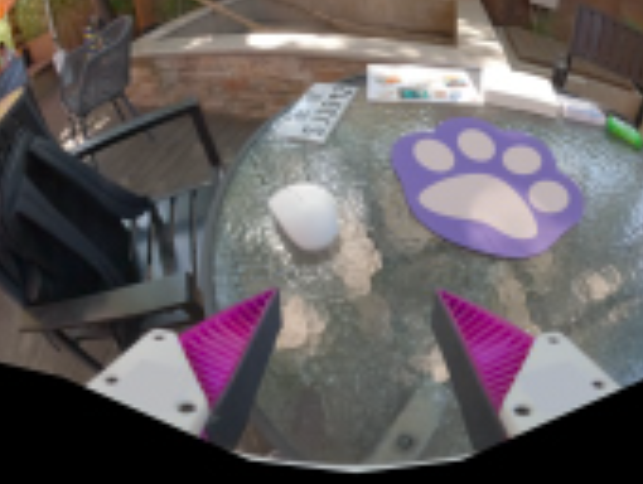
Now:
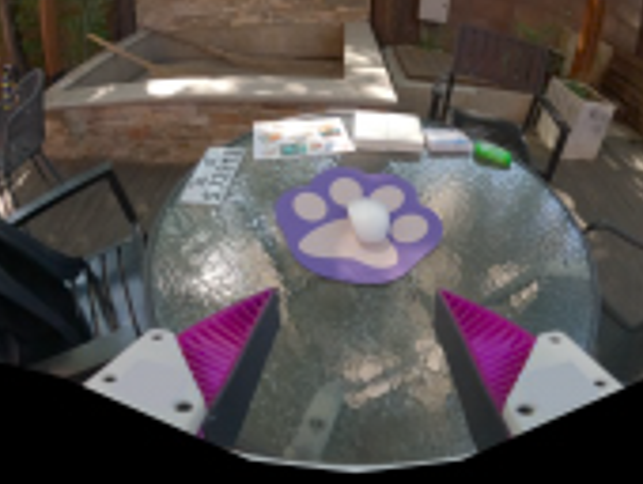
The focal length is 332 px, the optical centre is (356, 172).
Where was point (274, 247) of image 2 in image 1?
[382, 200]
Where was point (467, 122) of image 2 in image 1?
hidden
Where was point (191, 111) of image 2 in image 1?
[293, 66]
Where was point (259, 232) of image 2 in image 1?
[365, 182]
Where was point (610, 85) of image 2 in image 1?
out of view
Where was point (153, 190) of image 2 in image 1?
[244, 144]
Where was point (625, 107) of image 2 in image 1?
out of view
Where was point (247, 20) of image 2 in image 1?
out of view
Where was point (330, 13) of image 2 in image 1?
out of view
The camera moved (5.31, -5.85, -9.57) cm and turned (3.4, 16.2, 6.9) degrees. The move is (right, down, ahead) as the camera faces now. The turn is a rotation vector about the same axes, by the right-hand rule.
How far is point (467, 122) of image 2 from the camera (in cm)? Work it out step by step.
In image 1: hidden, so can't triangulate
Depth by eye ≈ 153.9 cm
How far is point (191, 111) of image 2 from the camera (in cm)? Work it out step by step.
In image 1: (293, 66)
Lens distortion: too large to triangulate
Depth by eye ≈ 155.8 cm
